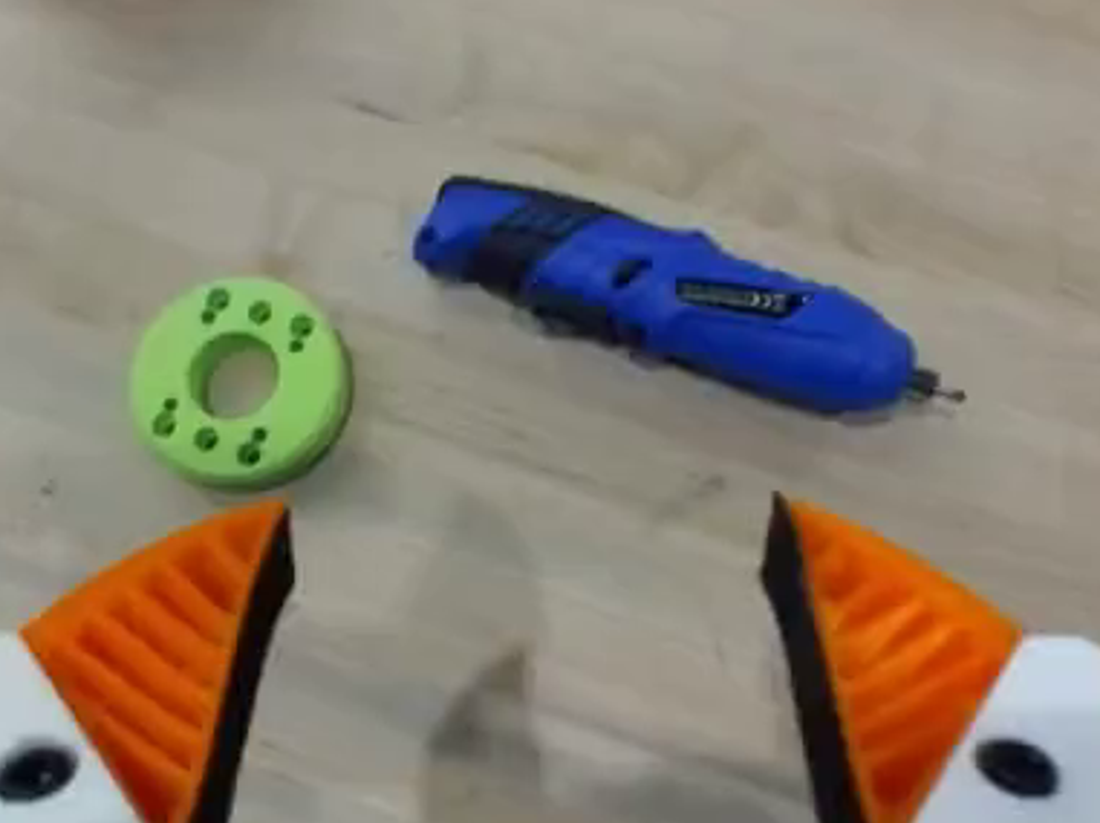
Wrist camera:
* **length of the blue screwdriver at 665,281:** 8.6 in
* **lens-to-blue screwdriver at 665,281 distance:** 16.2 in
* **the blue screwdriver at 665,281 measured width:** 1.9 in
